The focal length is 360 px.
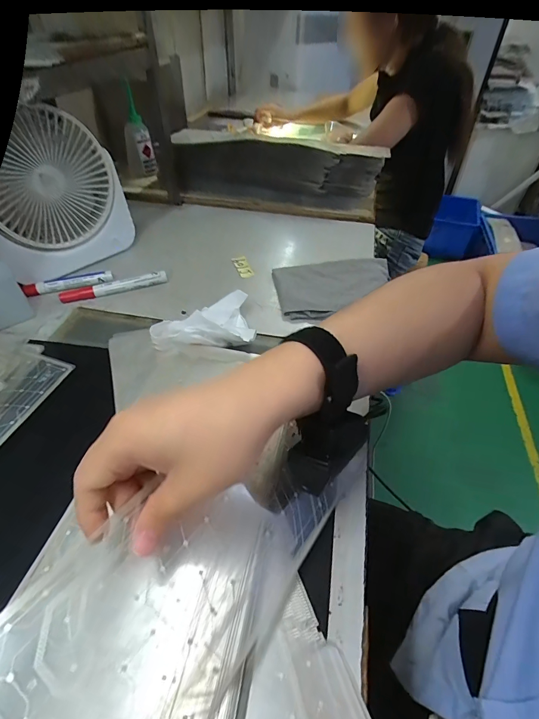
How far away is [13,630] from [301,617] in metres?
0.16

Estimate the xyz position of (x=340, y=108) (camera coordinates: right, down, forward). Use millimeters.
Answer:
(235, -828, 1183)

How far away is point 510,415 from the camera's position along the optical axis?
2.484 feet

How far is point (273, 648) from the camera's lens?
0.731 feet

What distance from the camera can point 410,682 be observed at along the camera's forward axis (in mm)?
353

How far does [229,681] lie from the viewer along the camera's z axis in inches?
7.73

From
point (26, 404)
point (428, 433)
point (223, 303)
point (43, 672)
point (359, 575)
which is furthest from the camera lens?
point (428, 433)

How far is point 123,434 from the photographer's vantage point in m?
0.19

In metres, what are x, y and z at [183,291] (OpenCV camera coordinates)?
(-0.122, -0.097, 0.509)

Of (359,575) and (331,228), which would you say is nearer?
(359,575)

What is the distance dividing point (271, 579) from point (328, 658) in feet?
0.20

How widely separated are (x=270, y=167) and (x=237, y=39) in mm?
1098

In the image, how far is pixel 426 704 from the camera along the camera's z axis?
330mm

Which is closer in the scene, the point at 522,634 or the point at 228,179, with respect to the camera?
the point at 522,634

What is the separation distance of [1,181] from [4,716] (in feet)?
1.68

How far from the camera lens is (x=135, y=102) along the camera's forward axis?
29.87 inches

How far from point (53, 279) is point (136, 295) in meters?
0.12

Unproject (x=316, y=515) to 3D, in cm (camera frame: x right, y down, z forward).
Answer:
(3.6, 11.9, 27.2)

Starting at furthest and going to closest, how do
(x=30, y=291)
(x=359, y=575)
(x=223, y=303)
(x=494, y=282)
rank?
(x=30, y=291) → (x=223, y=303) → (x=494, y=282) → (x=359, y=575)

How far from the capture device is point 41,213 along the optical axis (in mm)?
474

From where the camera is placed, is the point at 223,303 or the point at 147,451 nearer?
the point at 147,451

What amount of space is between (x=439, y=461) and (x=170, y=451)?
0.75 m

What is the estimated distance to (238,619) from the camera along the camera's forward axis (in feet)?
0.70
